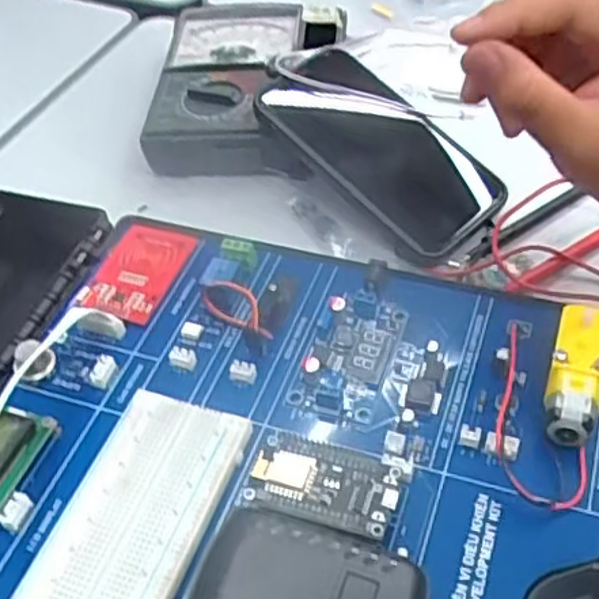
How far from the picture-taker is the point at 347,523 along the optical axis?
0.288 metres

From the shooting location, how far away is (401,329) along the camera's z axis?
358 mm

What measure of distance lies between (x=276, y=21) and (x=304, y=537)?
1.313 ft

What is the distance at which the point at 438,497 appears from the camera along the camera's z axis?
1.007 feet

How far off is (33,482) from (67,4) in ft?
1.506

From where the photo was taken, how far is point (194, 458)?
1.042 feet

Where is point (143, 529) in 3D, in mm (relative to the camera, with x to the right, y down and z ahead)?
(-60, 89, 298)

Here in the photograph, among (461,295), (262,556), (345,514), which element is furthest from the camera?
(461,295)

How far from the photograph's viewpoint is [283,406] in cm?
34.0

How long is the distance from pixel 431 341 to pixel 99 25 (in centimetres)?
44.8

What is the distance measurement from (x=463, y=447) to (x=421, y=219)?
0.160 meters

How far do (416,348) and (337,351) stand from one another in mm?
37

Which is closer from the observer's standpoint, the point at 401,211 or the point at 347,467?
the point at 347,467

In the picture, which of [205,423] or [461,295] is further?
[461,295]

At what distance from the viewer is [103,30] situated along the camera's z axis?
2.138 ft

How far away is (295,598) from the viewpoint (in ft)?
0.812

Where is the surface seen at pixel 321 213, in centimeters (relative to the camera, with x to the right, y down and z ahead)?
(1.3, -5.1, 46.4)

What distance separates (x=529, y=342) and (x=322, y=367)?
3.76 inches

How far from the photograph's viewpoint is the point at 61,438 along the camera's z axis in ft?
1.114

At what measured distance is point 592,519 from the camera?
0.292 m

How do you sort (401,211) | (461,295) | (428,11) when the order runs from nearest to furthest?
(461,295) < (401,211) < (428,11)

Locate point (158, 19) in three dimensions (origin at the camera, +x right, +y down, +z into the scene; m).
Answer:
(-0.112, -0.222, 0.623)

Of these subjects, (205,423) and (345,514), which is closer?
(345,514)
